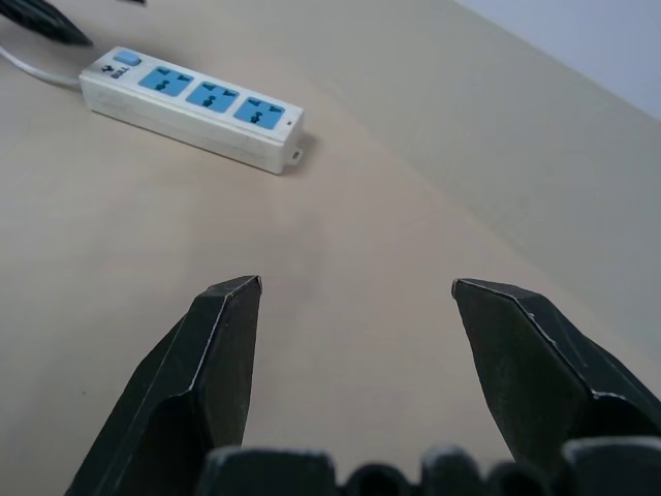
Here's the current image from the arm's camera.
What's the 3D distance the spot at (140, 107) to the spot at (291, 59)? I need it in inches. 7.9 inches
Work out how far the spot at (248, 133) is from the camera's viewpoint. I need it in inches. 12.4 inches
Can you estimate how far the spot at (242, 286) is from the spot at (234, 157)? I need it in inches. 10.6 inches
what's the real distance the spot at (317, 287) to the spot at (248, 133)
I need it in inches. 5.2 inches
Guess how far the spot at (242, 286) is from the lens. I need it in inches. 3.3 inches
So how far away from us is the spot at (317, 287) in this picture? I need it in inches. 11.0 inches
